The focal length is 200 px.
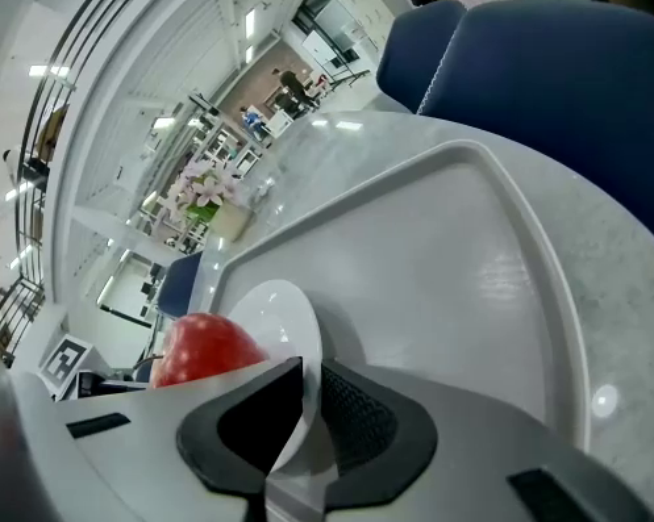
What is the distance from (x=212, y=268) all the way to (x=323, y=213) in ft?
1.464

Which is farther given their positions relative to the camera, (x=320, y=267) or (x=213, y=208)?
(x=213, y=208)

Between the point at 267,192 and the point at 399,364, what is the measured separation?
0.465 metres

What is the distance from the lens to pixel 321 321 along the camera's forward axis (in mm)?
162

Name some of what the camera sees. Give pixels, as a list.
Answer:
- apple (201, 347)
- plate (273, 310)

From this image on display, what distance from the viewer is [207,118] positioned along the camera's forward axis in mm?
1774

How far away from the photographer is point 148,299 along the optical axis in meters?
5.781

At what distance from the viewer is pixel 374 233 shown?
165 millimetres

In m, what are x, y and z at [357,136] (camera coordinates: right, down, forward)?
(0.052, -0.206, 0.299)

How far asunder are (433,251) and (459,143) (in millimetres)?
86

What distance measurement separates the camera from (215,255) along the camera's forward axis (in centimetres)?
54.9

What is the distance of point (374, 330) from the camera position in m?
0.129

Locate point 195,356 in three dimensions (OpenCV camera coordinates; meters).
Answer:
(-0.078, 0.057, 0.097)

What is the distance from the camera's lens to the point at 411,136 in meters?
0.211

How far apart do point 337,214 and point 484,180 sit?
0.433 ft

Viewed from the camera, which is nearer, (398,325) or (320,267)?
(398,325)

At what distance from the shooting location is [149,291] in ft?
18.834

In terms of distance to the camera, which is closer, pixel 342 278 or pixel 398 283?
pixel 398 283
